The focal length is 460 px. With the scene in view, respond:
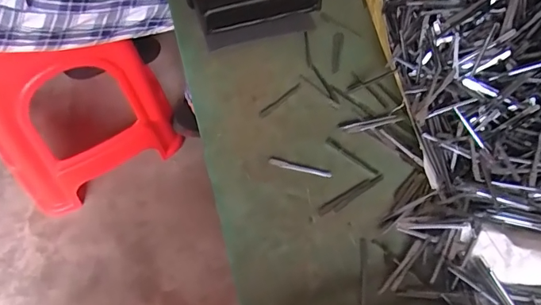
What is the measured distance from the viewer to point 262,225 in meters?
0.475

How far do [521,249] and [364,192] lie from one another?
0.155 metres

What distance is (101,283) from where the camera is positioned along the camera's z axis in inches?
41.38

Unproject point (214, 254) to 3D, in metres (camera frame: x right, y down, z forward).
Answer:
(-0.130, 0.238, 1.071)

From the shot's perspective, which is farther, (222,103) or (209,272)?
(209,272)

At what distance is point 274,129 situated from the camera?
0.540 m

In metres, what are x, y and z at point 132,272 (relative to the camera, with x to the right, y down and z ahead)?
(-0.318, 0.278, 1.062)

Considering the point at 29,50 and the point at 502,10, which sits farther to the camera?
the point at 29,50

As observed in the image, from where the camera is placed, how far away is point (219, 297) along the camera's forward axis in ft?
3.393

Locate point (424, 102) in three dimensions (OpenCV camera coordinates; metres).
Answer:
(0.172, -0.056, 0.513)

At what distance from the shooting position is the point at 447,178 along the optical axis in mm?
477

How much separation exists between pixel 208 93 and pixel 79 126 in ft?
2.830

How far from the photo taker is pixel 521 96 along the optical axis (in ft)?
1.633

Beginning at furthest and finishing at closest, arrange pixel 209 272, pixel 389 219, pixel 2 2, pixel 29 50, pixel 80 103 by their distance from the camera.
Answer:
1. pixel 80 103
2. pixel 209 272
3. pixel 29 50
4. pixel 2 2
5. pixel 389 219

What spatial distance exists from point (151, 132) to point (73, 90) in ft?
0.941

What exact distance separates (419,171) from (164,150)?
2.662 ft

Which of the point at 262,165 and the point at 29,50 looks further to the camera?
the point at 29,50

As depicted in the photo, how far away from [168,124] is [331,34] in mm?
683

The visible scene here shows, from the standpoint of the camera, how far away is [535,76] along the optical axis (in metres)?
0.485

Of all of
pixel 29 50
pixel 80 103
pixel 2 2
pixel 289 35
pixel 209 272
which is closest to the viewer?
pixel 289 35

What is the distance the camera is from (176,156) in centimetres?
123.2

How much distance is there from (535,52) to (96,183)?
103.6 cm

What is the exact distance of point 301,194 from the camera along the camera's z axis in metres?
0.493
